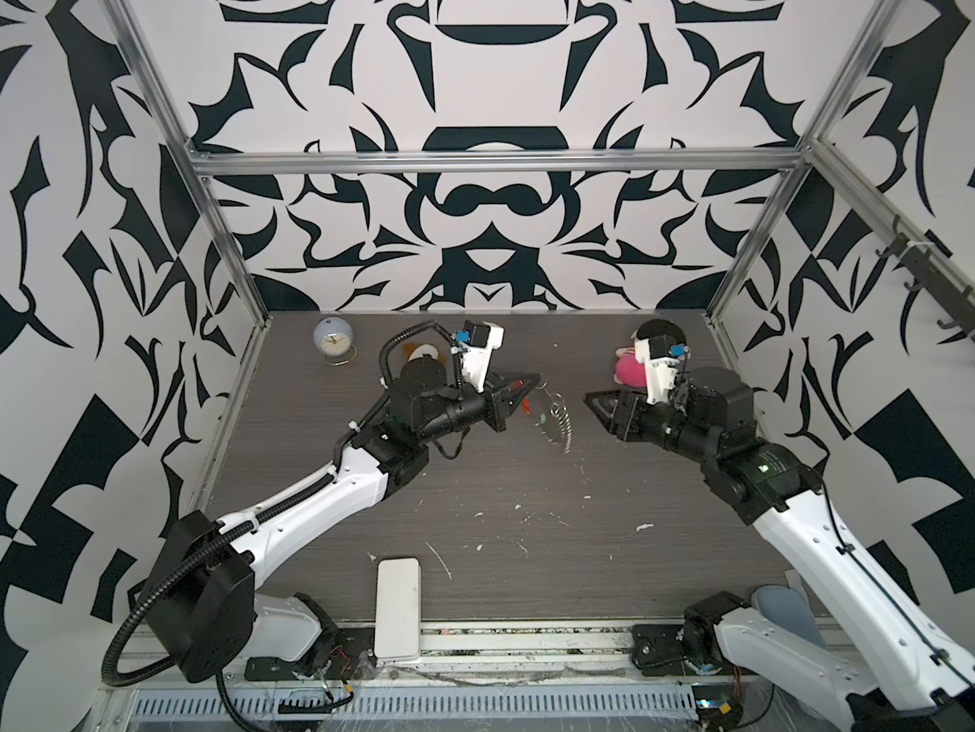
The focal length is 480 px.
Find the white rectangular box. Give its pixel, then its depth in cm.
(398, 580), 78.1 cm
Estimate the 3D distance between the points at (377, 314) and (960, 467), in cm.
112.0
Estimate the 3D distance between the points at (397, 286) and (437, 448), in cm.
64.7
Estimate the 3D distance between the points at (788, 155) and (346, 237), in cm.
94.8
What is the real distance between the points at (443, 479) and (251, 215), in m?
0.71
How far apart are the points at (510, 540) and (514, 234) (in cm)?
67.0
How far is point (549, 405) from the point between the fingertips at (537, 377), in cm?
4.8
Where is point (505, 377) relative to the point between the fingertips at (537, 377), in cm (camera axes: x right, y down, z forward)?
-5.2, -0.1, -4.7
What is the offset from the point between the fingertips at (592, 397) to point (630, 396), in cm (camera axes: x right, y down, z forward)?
2.4, -0.8, -10.1
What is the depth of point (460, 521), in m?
0.90
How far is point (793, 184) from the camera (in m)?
0.99
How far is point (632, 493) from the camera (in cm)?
93.2
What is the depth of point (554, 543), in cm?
86.8
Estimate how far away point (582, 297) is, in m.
1.26
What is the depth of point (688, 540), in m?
0.88
